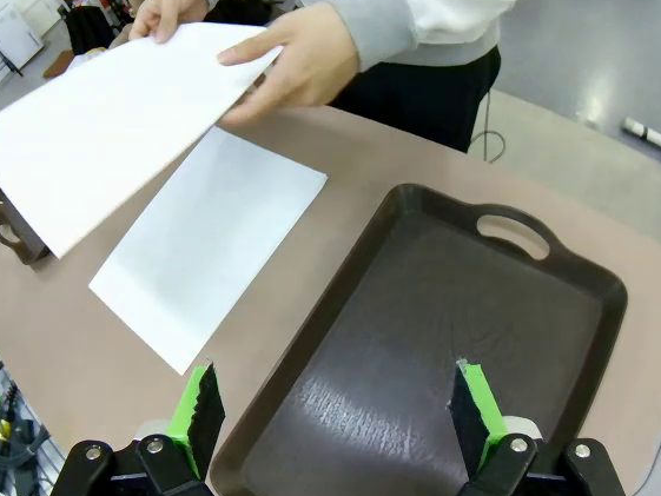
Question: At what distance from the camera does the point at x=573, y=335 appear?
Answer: Looks like 0.379 meters.

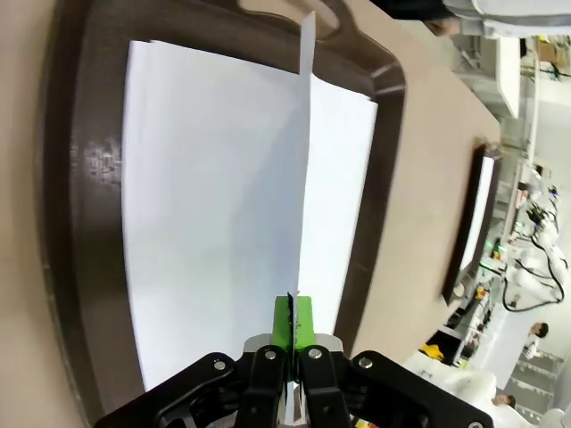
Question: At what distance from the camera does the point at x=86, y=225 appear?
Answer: Looks like 0.145 meters.

